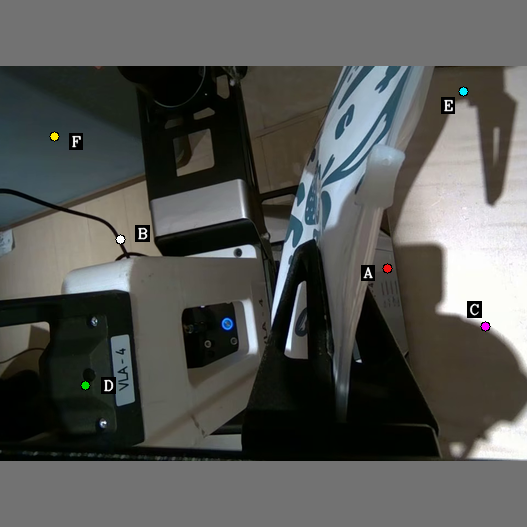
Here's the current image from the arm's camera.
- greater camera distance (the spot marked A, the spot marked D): the spot marked A
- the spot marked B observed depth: 1487 mm
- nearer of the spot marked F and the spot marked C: the spot marked C
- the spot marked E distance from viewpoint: 272 mm
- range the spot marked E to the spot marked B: 1425 mm
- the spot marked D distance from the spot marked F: 1093 mm
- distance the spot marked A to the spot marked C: 86 mm
